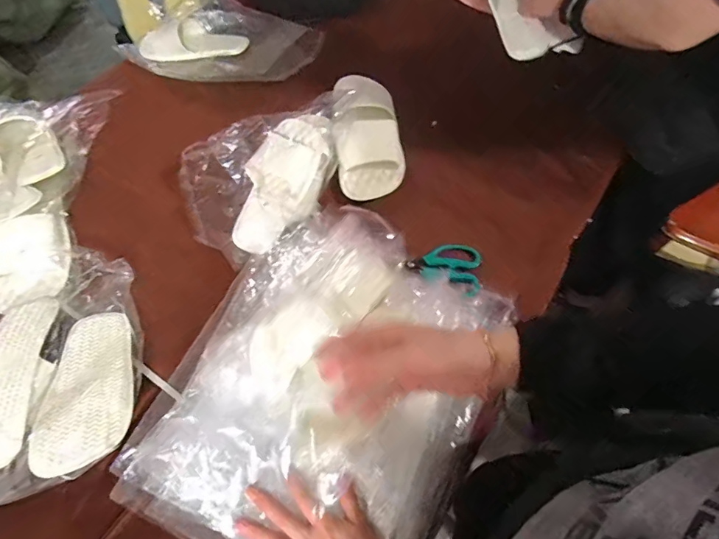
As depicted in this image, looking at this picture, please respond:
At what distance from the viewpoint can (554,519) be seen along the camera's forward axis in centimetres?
35.7

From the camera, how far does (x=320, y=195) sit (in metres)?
0.733

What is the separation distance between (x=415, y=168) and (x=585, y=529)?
576 millimetres

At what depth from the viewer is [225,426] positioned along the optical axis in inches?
20.62

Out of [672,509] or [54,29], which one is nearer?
[672,509]

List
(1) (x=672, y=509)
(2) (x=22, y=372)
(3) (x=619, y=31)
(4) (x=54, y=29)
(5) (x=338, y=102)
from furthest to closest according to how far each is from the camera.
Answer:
1. (4) (x=54, y=29)
2. (5) (x=338, y=102)
3. (3) (x=619, y=31)
4. (2) (x=22, y=372)
5. (1) (x=672, y=509)

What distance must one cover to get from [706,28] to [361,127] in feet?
1.612

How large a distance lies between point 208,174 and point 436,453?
0.551 meters

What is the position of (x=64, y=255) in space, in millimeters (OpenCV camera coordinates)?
(-443, -22, 660)

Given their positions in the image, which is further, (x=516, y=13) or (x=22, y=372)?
(x=516, y=13)

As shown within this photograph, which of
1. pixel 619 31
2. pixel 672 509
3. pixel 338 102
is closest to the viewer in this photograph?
pixel 672 509

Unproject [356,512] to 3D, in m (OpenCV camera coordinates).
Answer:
(-0.003, 0.272, 0.493)

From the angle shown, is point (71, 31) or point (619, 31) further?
point (71, 31)

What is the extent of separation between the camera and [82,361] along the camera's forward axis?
0.577 m

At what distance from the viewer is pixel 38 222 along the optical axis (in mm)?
674

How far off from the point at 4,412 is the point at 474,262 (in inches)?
25.25

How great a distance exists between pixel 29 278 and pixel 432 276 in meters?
0.612

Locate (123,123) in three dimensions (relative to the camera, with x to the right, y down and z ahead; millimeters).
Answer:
(-520, -322, 968)

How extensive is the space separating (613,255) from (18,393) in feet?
4.348

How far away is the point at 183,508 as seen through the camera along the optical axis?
495mm

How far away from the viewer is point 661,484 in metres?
0.247

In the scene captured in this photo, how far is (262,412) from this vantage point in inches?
21.03

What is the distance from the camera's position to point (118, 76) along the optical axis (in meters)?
0.938
